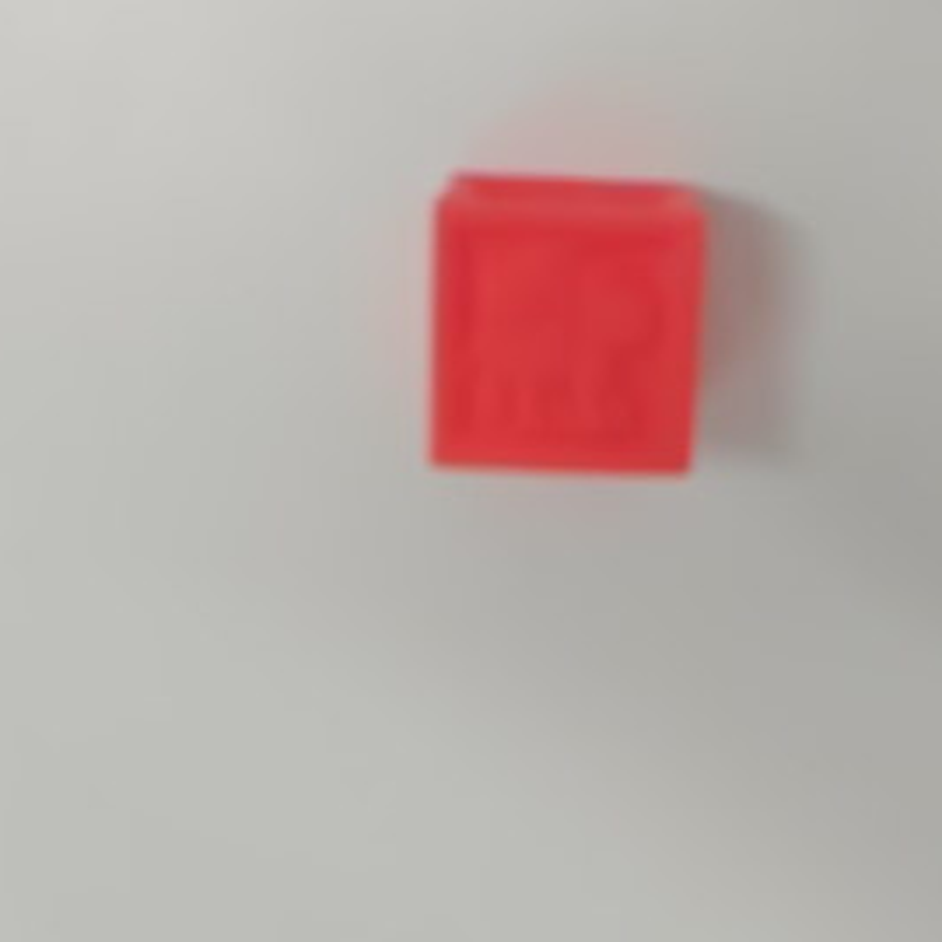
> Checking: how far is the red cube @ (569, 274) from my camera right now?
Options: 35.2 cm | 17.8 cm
35.2 cm
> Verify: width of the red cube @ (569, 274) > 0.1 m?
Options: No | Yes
No
